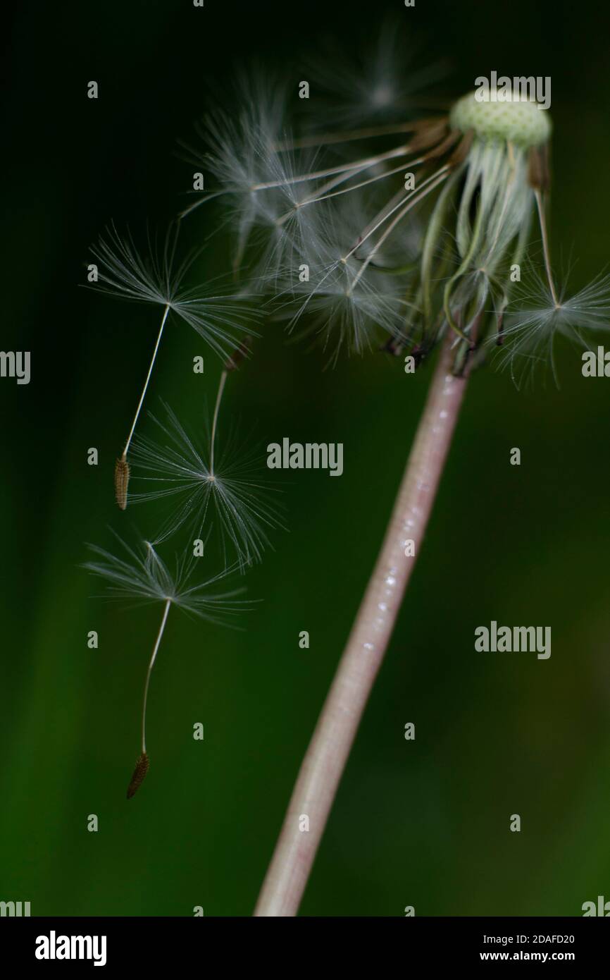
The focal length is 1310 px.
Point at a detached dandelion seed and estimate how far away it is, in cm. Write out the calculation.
Location: (171, 299)
Opposite edges: (125, 509), (175, 225)
Apparent span = √((175 − 125)² + (509 − 225)²) = 288 px
Actual span ≈ 2.0 cm
Distance = focal length × actual span ÷ apparent span = 1310 × 2.0 ÷ 288 = 9.1 cm
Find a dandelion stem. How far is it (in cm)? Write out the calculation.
Location: (364, 647)
Opposite edges: (274, 914), (451, 337)
Apparent span = √((451 − 274)² + (914 − 337)²) = 604 px
Actual span ≈ 3.5 cm
Distance = focal length × actual span ÷ apparent span = 1310 × 3.5 ÷ 604 = 7.6 cm
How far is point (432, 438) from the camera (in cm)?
7.9
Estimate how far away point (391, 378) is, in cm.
10.9
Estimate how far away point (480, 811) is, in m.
0.113
